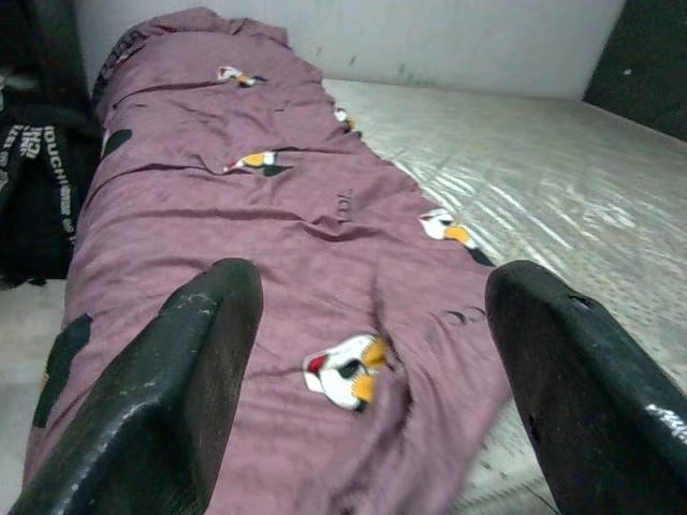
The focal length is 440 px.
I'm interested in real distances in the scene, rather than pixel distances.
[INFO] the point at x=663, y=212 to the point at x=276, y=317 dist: 85.0 centimeters.
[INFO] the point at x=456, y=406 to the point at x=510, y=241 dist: 41.7 centimeters.
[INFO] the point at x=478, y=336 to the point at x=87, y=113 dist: 99.2 centimeters.
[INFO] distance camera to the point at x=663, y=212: 86.8 centimeters.
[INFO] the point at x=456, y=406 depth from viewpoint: 30.6 centimeters.
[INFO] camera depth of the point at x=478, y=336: 37.3 centimeters.
